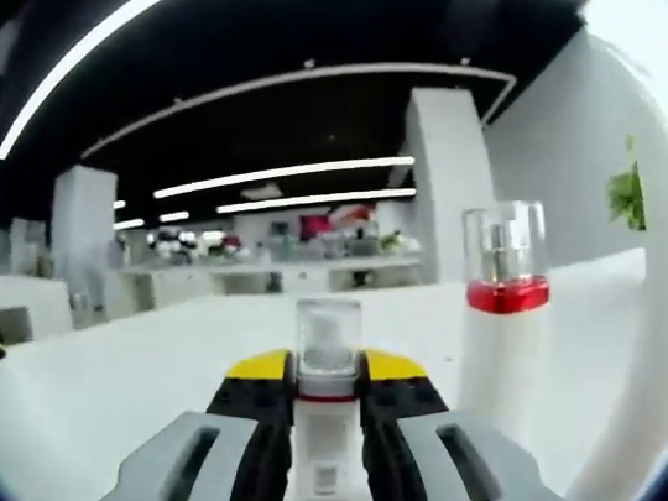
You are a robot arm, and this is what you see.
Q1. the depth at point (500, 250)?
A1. 0.11 m

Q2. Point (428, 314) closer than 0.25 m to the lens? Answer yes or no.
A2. No

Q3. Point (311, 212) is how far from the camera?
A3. 4.99 m

